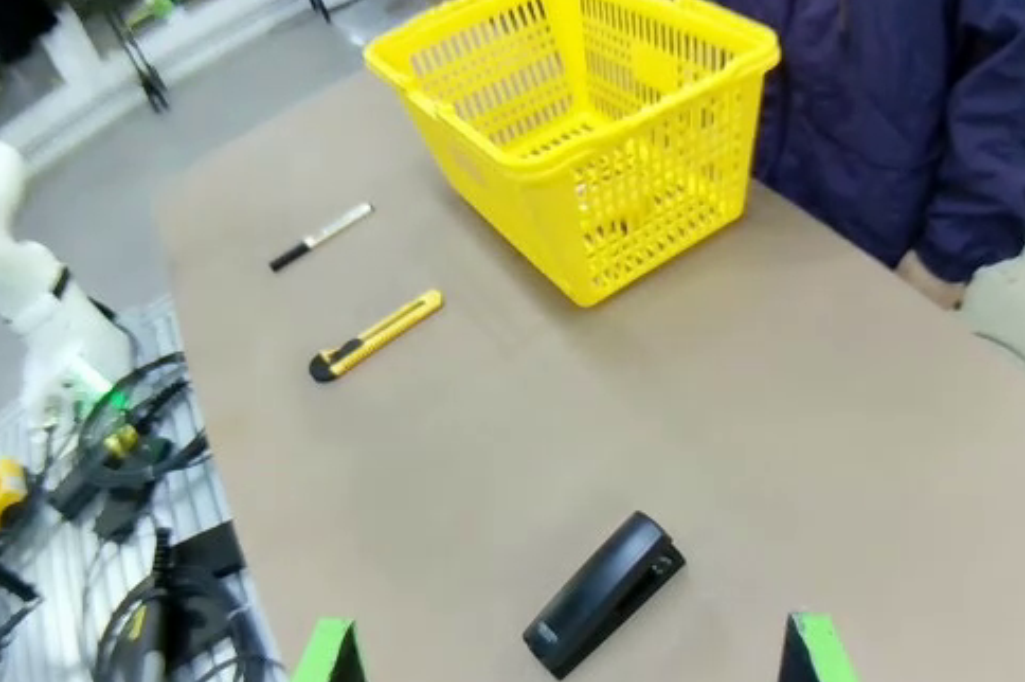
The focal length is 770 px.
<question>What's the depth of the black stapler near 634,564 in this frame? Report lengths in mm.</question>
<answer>471 mm</answer>
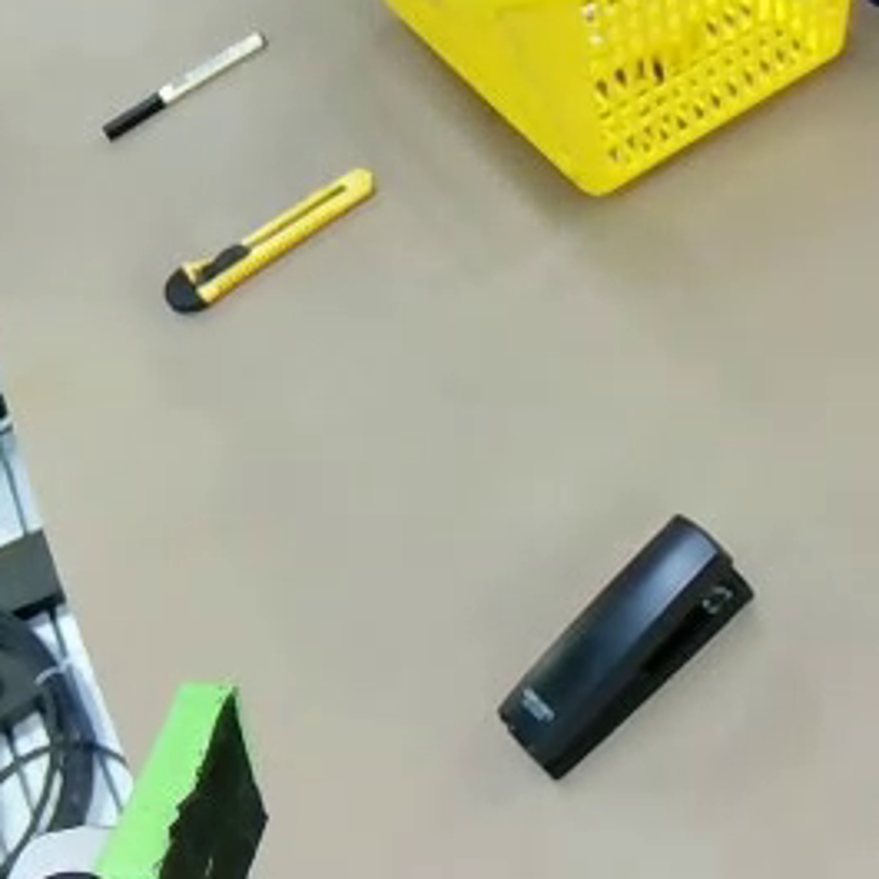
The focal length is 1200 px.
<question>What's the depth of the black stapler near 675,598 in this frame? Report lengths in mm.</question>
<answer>472 mm</answer>
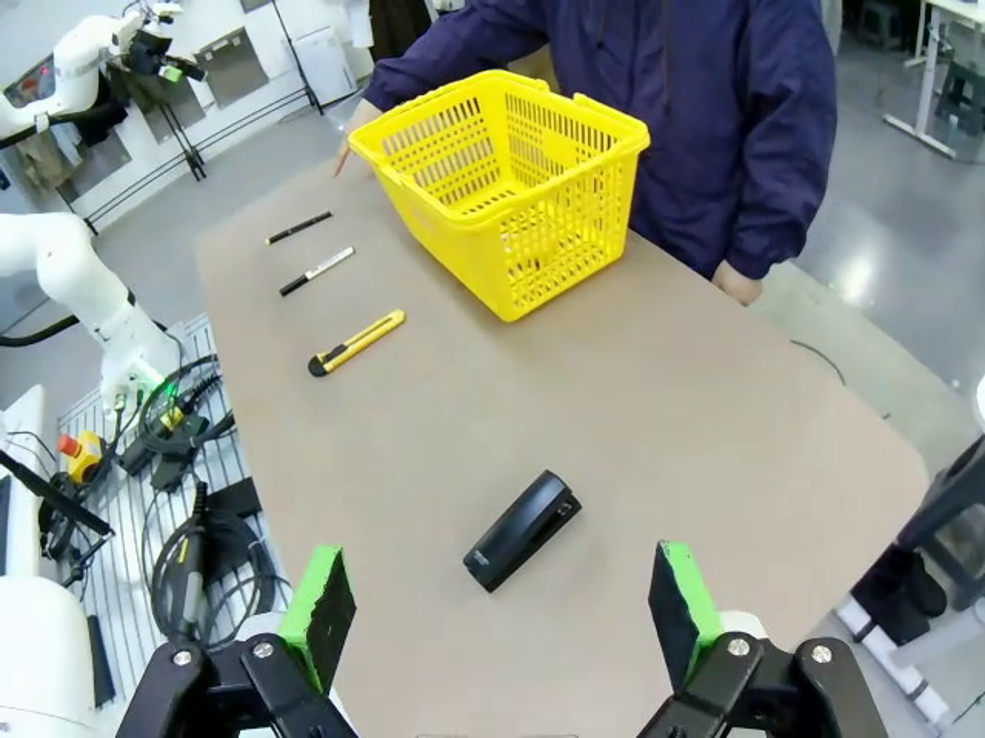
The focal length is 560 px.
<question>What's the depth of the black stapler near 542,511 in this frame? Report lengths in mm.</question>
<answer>471 mm</answer>
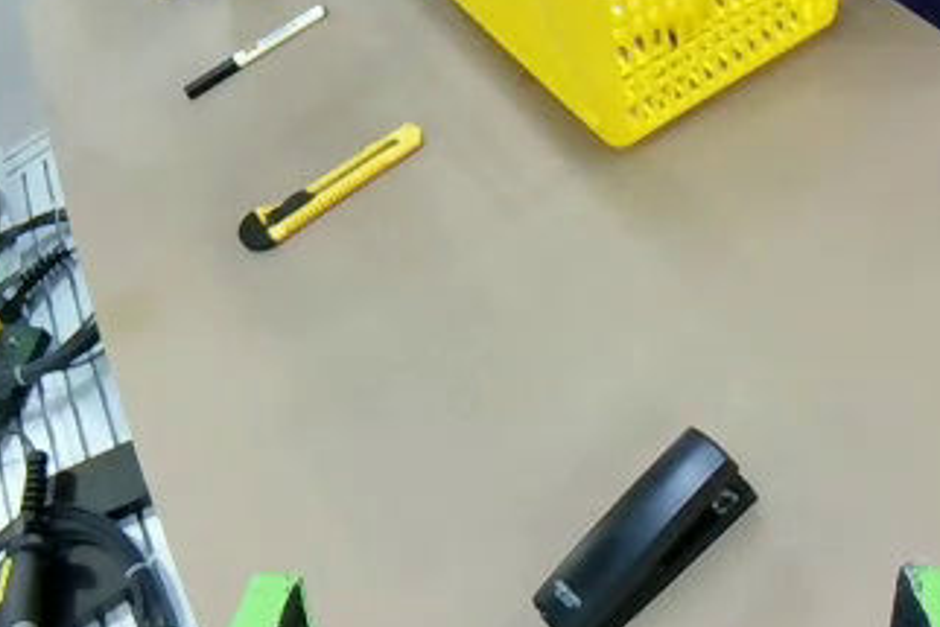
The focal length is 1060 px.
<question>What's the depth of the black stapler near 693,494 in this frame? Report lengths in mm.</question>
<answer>473 mm</answer>
